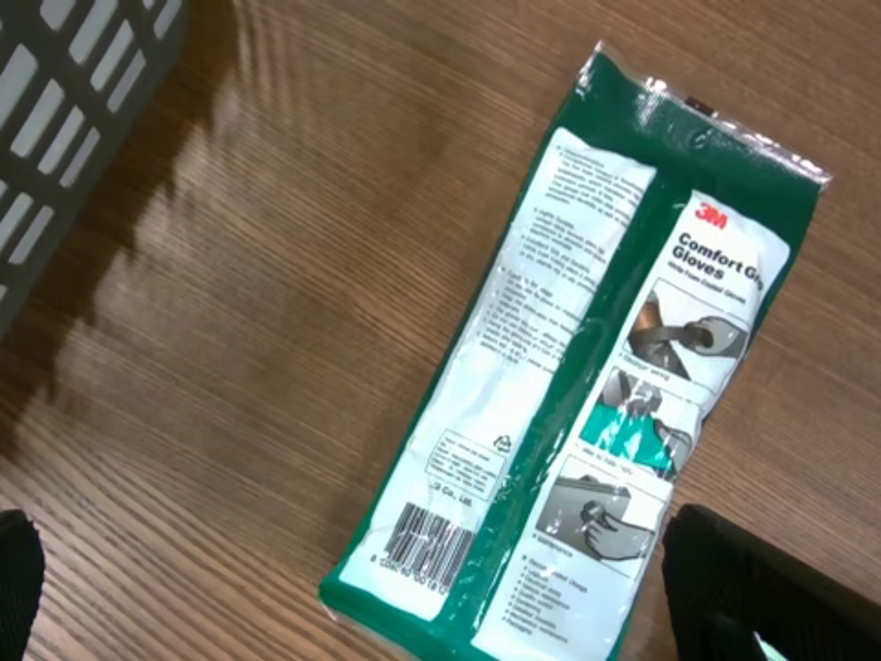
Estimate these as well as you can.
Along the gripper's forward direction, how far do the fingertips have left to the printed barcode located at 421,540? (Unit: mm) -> 129
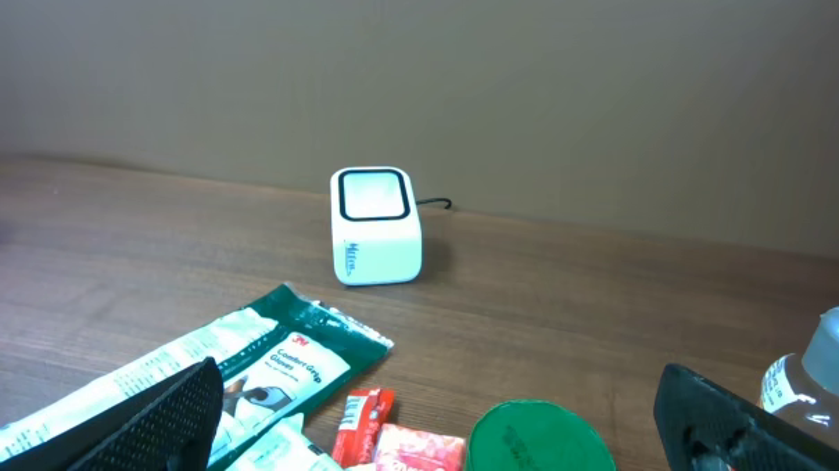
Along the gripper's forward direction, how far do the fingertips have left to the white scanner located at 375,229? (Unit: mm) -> 330
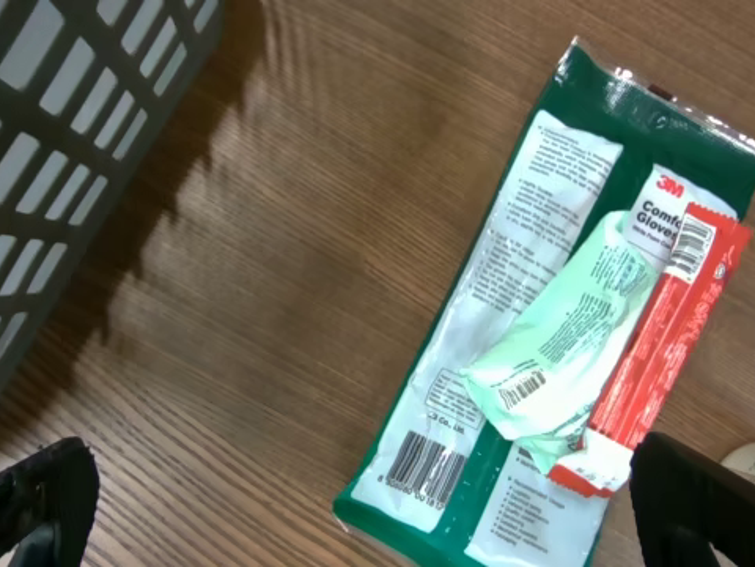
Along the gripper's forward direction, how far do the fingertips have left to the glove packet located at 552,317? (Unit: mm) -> 153
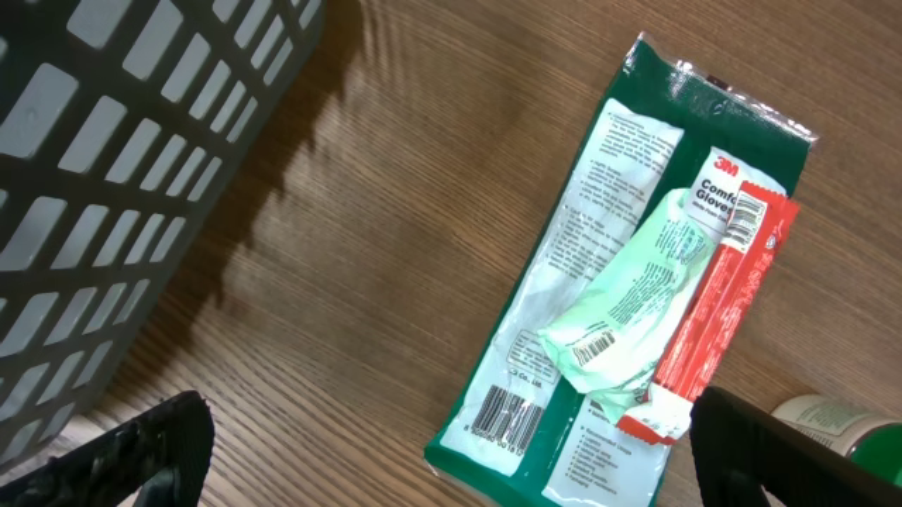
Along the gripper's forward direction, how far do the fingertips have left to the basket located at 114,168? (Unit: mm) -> 104
